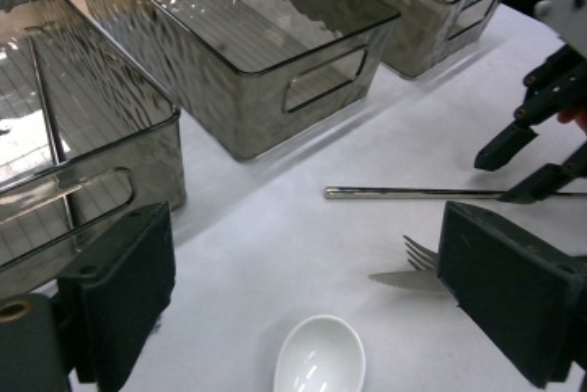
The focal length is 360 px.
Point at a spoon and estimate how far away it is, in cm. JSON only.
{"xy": [320, 363], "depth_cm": 18.6}
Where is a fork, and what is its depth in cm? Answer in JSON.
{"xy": [424, 258], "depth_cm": 22.6}
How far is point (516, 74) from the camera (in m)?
0.38
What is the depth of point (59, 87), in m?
0.28
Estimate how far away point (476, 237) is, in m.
0.08
